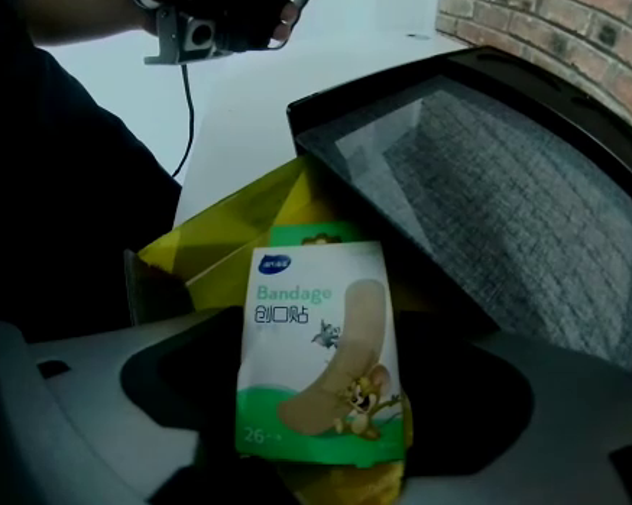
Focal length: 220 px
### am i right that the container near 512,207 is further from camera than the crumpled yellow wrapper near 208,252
No.

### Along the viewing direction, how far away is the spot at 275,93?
Approx. 10.6 in.

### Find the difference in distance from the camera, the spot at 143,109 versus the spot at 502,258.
Approx. 17.8 in.

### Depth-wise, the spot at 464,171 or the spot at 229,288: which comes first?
The spot at 464,171.

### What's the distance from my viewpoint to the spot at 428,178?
Approx. 3.5 in.

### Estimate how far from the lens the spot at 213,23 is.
Approx. 4.2 in.

